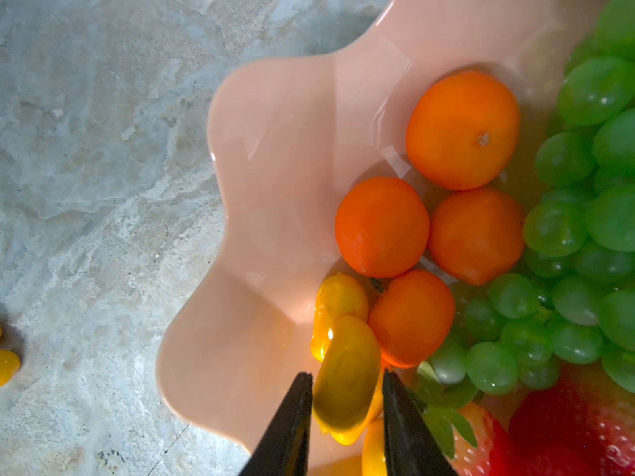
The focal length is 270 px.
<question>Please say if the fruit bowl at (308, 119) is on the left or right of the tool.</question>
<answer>Horizontally, the fruit bowl is offset from the gripper to the left.</answer>
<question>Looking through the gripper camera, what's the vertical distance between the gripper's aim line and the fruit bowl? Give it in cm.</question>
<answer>The TCP, moving up or down in the tool frame to center on the fruit bowl, needs to go 7.8cm up.</answer>
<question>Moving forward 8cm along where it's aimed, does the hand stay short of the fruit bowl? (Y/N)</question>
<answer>N</answer>
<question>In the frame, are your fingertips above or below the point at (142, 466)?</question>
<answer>In the frame, the fingertips are above the point at (142, 466).</answer>
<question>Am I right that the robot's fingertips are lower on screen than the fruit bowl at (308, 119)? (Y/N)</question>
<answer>Y.</answer>
